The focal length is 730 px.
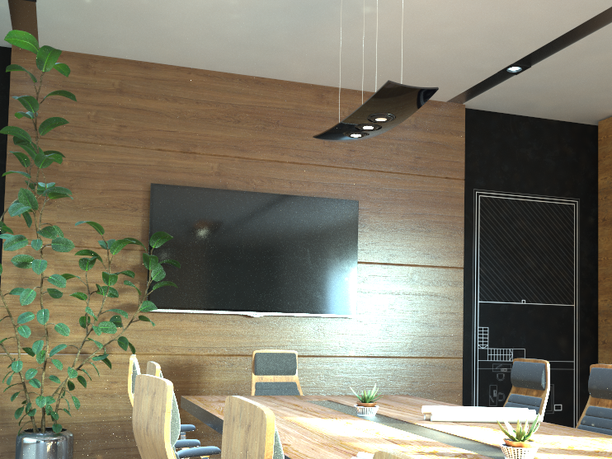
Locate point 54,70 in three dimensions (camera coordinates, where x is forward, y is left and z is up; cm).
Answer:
(654, 222, 140)

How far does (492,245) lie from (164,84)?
12.4ft

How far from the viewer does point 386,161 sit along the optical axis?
749 cm

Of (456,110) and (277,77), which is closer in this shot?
(277,77)

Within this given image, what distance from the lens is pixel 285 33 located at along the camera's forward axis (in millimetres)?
6133

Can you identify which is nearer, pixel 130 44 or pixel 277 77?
pixel 130 44

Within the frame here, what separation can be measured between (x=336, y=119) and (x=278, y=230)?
131 centimetres

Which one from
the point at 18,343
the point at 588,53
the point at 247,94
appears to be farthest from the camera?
the point at 247,94

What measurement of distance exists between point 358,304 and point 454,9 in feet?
9.56

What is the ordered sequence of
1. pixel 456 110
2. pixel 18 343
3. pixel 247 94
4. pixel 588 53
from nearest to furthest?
pixel 18 343, pixel 588 53, pixel 247 94, pixel 456 110

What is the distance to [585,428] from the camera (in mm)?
4388

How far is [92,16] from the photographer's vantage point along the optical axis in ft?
19.3

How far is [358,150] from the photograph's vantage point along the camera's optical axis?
7.41 metres

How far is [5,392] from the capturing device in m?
6.07

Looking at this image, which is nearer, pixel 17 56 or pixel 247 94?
pixel 17 56

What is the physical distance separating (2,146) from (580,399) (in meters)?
6.47

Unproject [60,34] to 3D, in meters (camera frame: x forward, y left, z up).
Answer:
(6.23, 2.05, 1.63)

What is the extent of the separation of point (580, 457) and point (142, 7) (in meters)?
4.49

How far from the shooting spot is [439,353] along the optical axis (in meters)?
7.42

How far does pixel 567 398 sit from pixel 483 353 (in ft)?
3.82

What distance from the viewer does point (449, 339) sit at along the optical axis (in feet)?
24.5

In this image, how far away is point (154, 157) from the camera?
265 inches

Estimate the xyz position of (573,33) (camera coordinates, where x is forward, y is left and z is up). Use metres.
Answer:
(6.04, -2.15, 1.57)
